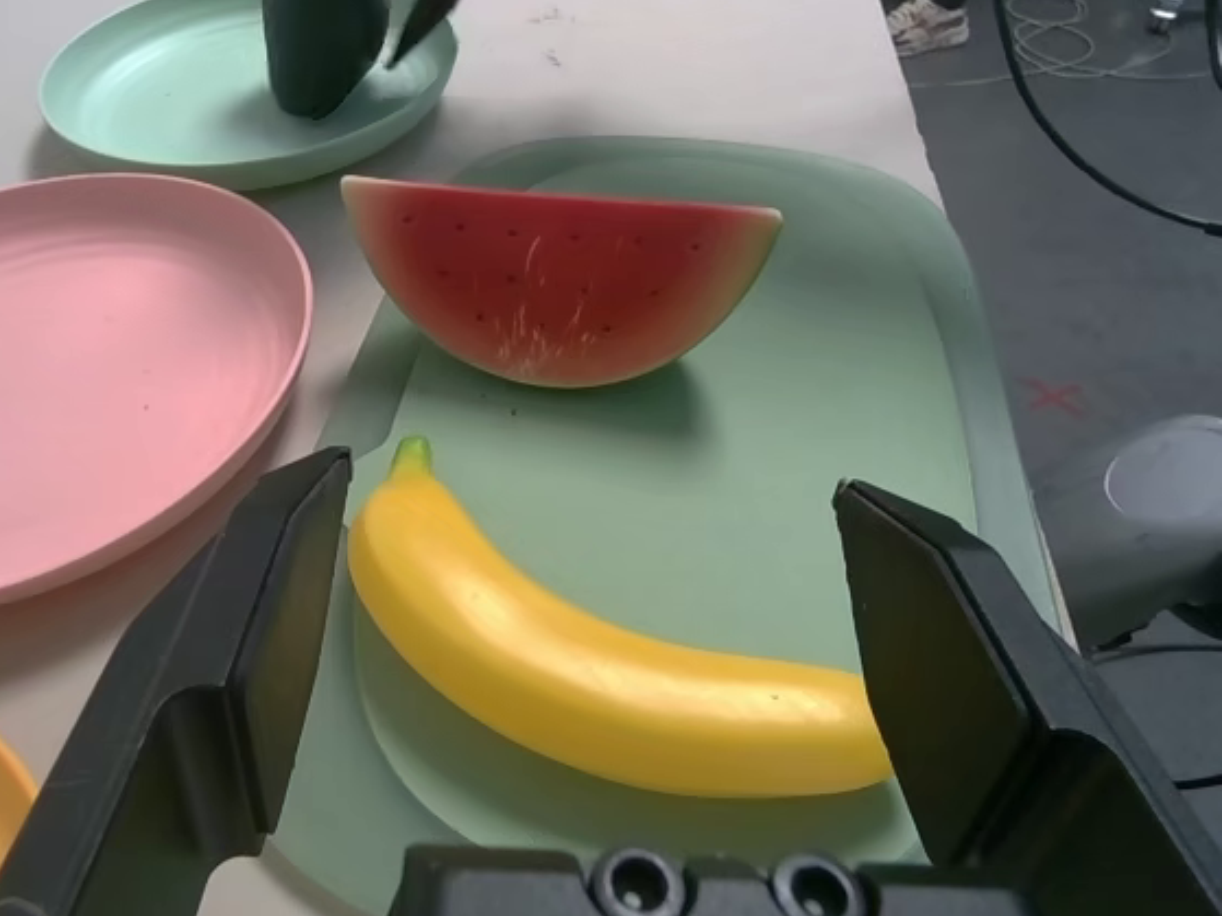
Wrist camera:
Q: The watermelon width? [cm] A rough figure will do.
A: 6
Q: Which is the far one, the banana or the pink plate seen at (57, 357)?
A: pink plate
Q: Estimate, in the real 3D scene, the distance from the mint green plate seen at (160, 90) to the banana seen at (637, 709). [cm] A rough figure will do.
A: 41
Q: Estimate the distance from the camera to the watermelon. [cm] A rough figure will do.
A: 27
